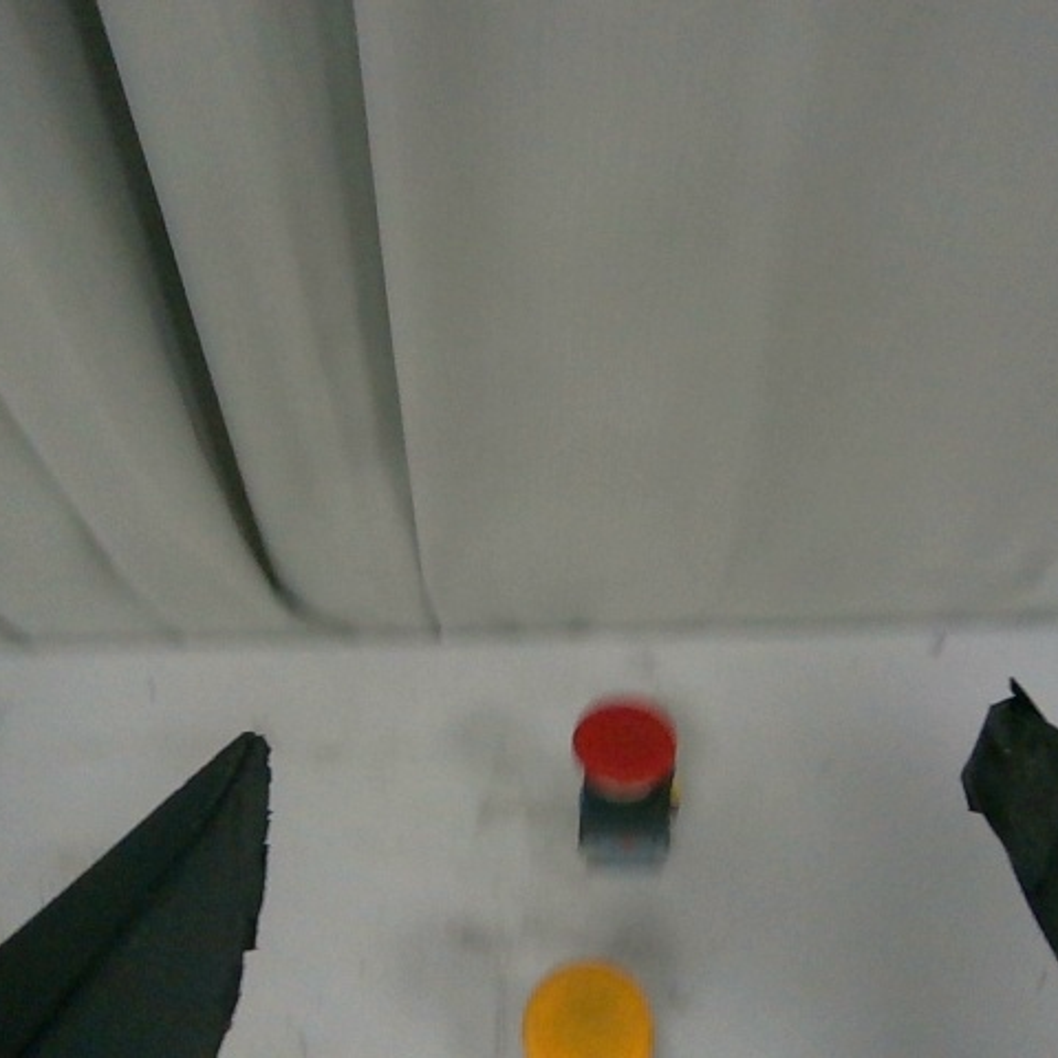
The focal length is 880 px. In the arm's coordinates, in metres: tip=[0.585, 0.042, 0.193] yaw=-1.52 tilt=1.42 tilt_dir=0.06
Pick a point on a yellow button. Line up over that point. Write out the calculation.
Yellow button: pixel (585, 1015)
Going straight down, the gripper lands: below the picture
Gap right in the picture ~ -0.003 m
Gap up in the picture ~ 0.047 m
Picture right, in the arm's axes = (cos(yaw), sin(yaw)) = (cos(-1.52), sin(-1.52)) = (0.051, -0.999)
Picture up, in the arm's axes = (-sin(yaw), cos(yaw)) = (0.999, 0.051)
Move = gap right * picture right + gap up * picture up = -0.003 * (0.051, -0.999) + 0.047 * (0.999, 0.051) = (0.047, 0.005) m
Target = tip + move = (0.585, 0.042) + (0.047, 0.005) = (0.632, 0.047) m
Distance to move = sqrt(0.047**2 + 0.005**2) = 0.047 m
Already lined up (within 0.02 m)? 0.047 >= 0.02, so no
